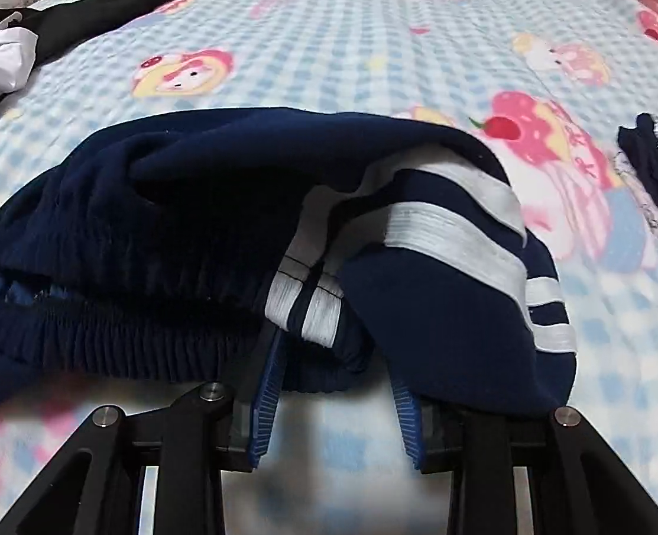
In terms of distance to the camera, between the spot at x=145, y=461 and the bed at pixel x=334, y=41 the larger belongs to the bed at pixel x=334, y=41.
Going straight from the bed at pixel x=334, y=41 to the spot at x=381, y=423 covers 37.5 cm.
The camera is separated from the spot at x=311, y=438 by 12.2 cm.
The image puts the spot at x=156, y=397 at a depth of 13.2 cm.
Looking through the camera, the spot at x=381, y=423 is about 12.2 cm away.
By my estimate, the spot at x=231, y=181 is 10.2 cm from the camera.
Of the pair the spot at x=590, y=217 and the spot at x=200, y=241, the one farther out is the spot at x=590, y=217.
